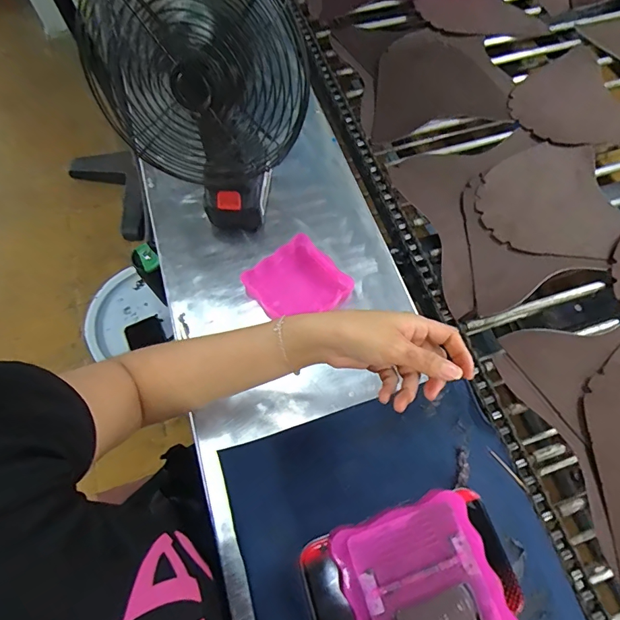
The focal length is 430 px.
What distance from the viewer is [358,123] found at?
713 mm

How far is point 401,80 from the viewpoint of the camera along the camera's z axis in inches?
29.04

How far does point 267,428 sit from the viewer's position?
19.24 inches

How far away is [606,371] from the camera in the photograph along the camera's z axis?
0.506 metres

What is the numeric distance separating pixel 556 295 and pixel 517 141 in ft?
0.877

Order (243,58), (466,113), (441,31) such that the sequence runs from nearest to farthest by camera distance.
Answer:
1. (243,58)
2. (466,113)
3. (441,31)

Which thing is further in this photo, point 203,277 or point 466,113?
point 466,113

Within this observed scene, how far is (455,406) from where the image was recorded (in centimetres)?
47.6

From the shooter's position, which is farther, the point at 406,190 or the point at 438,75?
the point at 438,75

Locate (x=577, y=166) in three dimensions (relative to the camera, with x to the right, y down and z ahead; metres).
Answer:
(0.403, -0.217, 0.641)

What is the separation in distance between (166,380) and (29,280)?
1.323 metres

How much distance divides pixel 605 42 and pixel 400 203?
53.1cm

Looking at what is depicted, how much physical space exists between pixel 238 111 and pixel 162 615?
1.484 feet

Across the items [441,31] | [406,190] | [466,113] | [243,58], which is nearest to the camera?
[243,58]

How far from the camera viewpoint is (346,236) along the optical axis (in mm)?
583

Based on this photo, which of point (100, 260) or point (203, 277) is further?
point (100, 260)

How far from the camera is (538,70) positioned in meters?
0.751

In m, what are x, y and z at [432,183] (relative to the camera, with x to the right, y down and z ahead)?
(0.184, -0.190, 0.643)

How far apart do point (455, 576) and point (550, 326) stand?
0.359m

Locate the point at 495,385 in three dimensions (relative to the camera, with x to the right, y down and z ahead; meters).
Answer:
(0.226, 0.092, 0.511)

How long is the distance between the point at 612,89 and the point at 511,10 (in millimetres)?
254

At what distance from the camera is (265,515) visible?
17.26 inches

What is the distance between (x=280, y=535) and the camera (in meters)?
0.432
